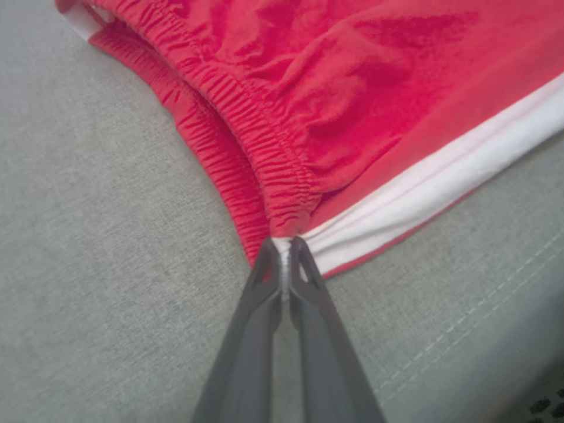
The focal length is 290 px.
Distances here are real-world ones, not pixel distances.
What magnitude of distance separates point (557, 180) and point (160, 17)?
0.191 m

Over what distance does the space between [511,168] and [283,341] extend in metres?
0.124

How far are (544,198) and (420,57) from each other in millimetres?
84

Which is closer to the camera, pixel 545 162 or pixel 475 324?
pixel 475 324

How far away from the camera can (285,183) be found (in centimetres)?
10.6

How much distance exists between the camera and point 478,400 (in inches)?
3.69

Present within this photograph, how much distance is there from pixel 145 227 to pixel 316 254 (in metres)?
0.072

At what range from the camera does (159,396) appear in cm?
9.9

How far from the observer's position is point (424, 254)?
0.372ft

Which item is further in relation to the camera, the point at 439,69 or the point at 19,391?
the point at 439,69

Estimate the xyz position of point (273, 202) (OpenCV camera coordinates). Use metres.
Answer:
(-0.003, -0.003, 0.104)

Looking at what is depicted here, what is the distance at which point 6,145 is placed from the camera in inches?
5.65

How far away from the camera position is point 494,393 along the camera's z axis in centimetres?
9.4

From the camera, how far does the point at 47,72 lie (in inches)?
6.63

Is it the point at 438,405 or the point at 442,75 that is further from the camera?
the point at 442,75

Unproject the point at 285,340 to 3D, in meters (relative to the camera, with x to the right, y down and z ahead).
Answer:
(0.001, 0.048, 0.104)

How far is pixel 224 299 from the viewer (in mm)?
112
